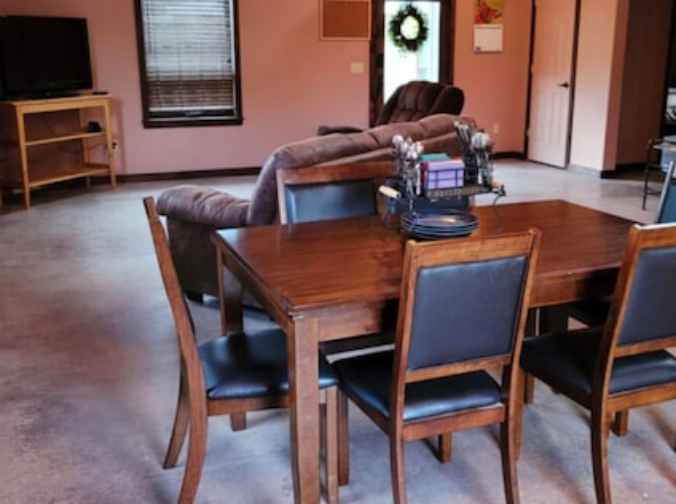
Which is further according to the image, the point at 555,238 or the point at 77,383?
the point at 77,383

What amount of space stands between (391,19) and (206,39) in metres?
2.14

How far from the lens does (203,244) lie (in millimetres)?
3882

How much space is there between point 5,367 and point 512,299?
243cm

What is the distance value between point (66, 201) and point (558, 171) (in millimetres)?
5194

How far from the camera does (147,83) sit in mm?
7494

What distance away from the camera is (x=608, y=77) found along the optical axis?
7507 millimetres

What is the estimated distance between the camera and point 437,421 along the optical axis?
2059mm

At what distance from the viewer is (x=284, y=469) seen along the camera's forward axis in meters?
2.53

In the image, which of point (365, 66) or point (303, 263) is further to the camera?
point (365, 66)

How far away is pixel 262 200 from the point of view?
11.4ft

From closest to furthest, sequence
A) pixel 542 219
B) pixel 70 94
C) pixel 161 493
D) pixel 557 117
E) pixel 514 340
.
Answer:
1. pixel 514 340
2. pixel 161 493
3. pixel 542 219
4. pixel 70 94
5. pixel 557 117

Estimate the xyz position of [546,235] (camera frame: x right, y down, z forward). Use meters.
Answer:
(0.75, -0.06, 2.61)

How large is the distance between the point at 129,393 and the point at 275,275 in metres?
1.24

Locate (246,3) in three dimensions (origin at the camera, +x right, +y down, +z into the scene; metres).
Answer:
(-0.95, -2.57, 7.62)

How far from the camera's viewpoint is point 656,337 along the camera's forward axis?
83.8 inches

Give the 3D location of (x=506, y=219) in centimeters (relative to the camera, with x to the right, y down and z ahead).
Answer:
(66, -13, 288)

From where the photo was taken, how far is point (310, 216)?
302cm

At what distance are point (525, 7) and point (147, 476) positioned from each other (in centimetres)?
771

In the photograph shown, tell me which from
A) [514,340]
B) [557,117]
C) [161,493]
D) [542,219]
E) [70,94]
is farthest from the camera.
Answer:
[557,117]

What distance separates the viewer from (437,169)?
268 centimetres

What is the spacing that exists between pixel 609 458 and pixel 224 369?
54.3 inches

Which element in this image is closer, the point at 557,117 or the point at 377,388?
the point at 377,388
